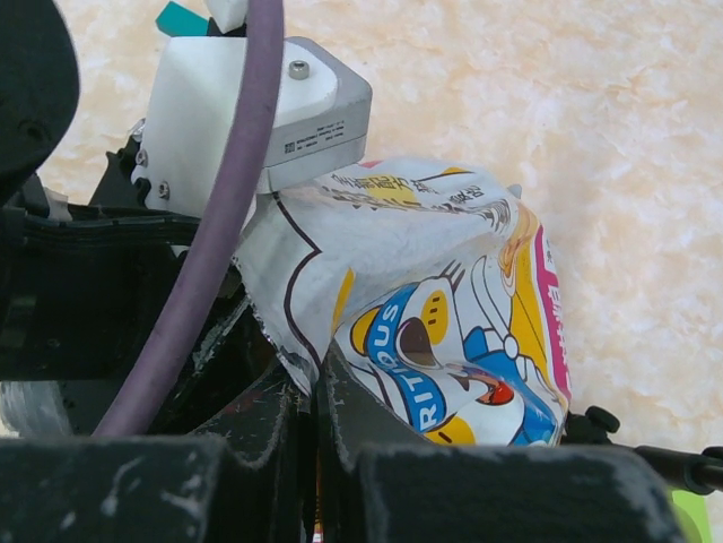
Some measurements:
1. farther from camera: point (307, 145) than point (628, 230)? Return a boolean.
False
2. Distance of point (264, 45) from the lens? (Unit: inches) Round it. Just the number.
4
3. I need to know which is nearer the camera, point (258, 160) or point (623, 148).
point (258, 160)
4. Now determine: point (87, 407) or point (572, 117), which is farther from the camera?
point (572, 117)
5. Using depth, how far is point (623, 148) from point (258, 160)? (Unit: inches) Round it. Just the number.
18
